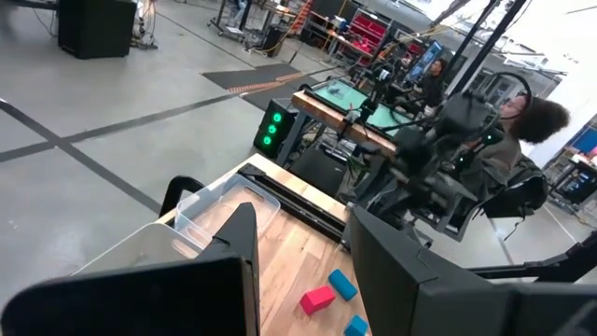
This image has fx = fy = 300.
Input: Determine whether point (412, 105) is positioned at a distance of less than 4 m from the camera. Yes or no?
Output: Yes.
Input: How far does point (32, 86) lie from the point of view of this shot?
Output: Roughly 2.21 m.
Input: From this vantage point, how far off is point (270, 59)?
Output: It's 5.29 m away.
